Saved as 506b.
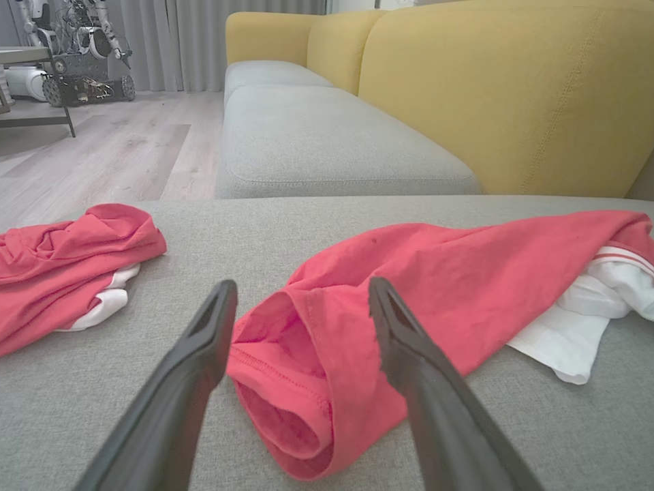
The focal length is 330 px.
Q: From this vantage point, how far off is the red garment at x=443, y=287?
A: 10.9 inches
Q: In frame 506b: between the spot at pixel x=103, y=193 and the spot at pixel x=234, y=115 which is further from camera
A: The spot at pixel x=103, y=193
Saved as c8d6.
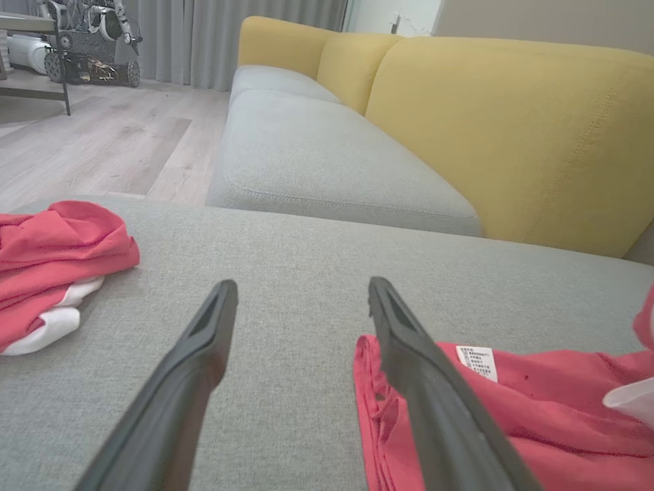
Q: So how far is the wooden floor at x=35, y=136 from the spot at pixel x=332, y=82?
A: 64.8 inches
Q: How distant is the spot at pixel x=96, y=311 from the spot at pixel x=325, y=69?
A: 99.3 inches
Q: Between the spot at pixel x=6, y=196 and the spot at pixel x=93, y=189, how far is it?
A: 10.0 inches
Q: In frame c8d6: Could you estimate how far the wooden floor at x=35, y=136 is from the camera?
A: 55.5 inches
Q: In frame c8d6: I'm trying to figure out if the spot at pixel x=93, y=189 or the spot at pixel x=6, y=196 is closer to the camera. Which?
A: The spot at pixel x=6, y=196
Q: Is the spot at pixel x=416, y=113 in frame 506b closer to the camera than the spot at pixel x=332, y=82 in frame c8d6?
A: Yes
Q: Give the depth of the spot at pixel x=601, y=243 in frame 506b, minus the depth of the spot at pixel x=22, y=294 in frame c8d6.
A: 4.1 inches
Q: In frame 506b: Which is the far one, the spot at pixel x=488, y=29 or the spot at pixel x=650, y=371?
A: The spot at pixel x=488, y=29
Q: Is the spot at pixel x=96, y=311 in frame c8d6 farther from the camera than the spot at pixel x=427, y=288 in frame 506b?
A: No
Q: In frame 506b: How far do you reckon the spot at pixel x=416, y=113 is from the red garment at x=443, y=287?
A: 36.8 inches
